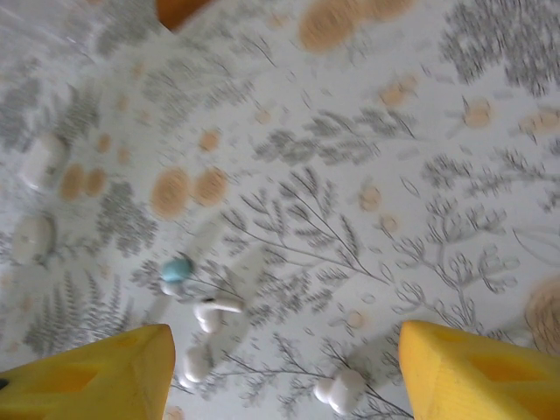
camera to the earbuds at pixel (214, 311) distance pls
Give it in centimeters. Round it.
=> The range from the camera to the earbuds at pixel (214, 311) is 22 centimetres.
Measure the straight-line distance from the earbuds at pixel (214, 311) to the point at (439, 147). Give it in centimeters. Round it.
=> Straight-line distance, the earbuds at pixel (214, 311) to the point at (439, 147): 16 centimetres.
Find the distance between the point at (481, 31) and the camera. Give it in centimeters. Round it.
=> Judging by eye, the point at (481, 31) is 18 centimetres from the camera.
